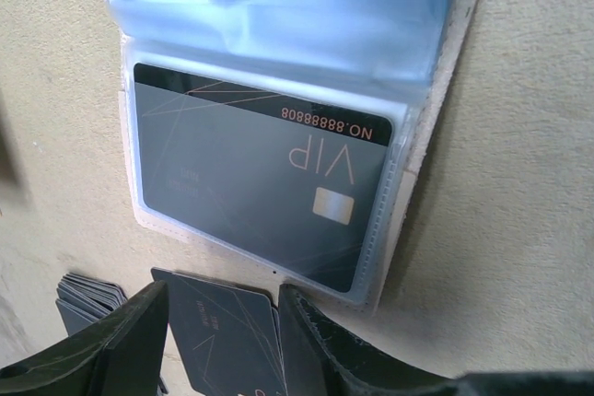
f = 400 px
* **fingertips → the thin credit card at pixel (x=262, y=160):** 0.055 m.
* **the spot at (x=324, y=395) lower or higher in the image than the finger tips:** Lower.
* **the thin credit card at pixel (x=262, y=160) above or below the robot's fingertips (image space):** Above.
